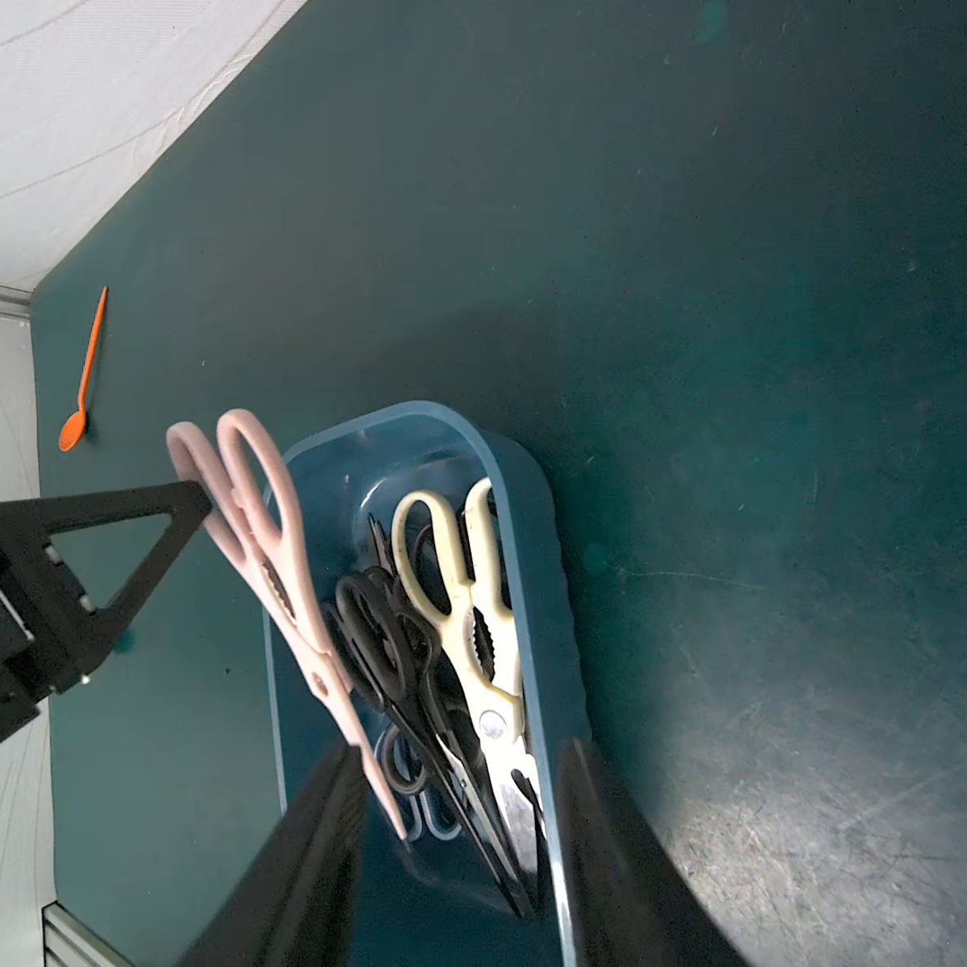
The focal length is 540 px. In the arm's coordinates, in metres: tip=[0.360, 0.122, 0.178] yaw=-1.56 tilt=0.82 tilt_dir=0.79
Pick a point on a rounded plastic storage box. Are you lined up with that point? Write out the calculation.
Rounded plastic storage box: at (536, 557)
Going straight down, the gripper lands at: (439, 784)
Error right in the picture ≈ -0.045 m (measured in the arm's xy plane; from this camera angle, the point appears right of the landing spot)
Error up in the picture ≈ 0.030 m
Picture right, in the arm's axes = (cos(yaw), sin(yaw)) = (cos(-1.56), sin(-1.56)) = (0.011, -1.000)
Picture up, in the arm's axes = (-sin(yaw), cos(yaw)) = (1.000, 0.011)
Move = error right × picture right + error up × picture up = -0.045 × (0.011, -1.000) + 0.030 × (1.000, 0.011) = (0.030, 0.045) m
Goal = tip + move = (0.360, 0.122) + (0.030, 0.045) = (0.390, 0.167) m
Distance to move = √(0.030² + 0.045²) = 0.054 m
Lined up (within 0.02 m)? 0.054 ≥ 0.02, so no
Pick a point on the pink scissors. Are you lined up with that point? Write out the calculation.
Pink scissors: at (280, 552)
Going straight down, the gripper lands at: (439, 784)
Error right in the picture ≈ -0.133 m
Error up in the picture ≈ 0.031 m
Picture right, in the arm's axes = (cos(yaw), sin(yaw)) = (cos(-1.56), sin(-1.56)) = (0.011, -1.000)
Picture up, in the arm's axes = (-sin(yaw), cos(yaw)) = (1.000, 0.011)
Move = error right × picture right + error up × picture up = -0.133 × (0.011, -1.000) + 0.031 × (1.000, 0.011) = (0.030, 0.133) m
Goal = tip + move = (0.360, 0.122) + (0.030, 0.133) = (0.390, 0.255) m
Distance to move = √(0.030² + 0.133²) = 0.136 m
Lined up (within 0.02 m)? 0.136 ≥ 0.02, so no
